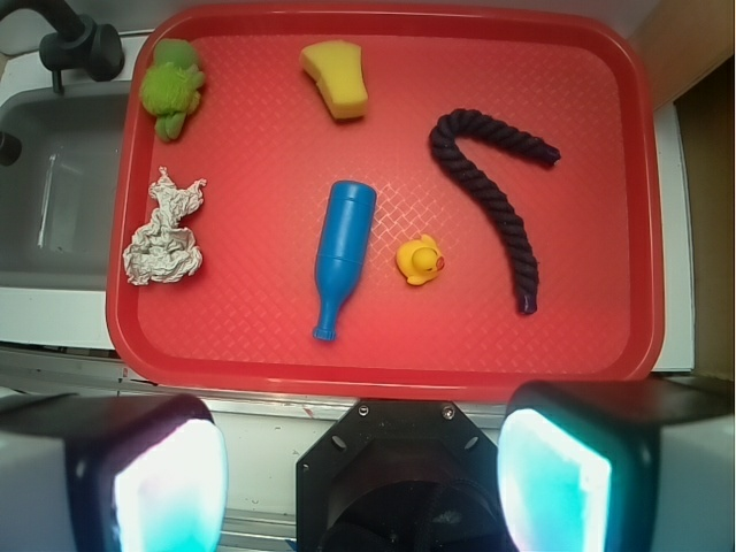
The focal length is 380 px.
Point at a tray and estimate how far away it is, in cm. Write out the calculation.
Pixel: (385, 366)
Edges: (119, 190), (659, 211)
Size in pixels = sqrt((659 - 119)^2 + (211 - 190)^2) = 540 px
Physical size ≈ 43.3 cm
Depth = focal length * physical size / size in pixels = 380 * 43.3 / 540 = 30.5 cm
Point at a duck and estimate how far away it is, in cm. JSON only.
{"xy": [420, 259], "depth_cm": 27.8}
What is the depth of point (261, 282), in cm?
30.5
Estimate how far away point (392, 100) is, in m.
0.309
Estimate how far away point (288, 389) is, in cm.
28.6
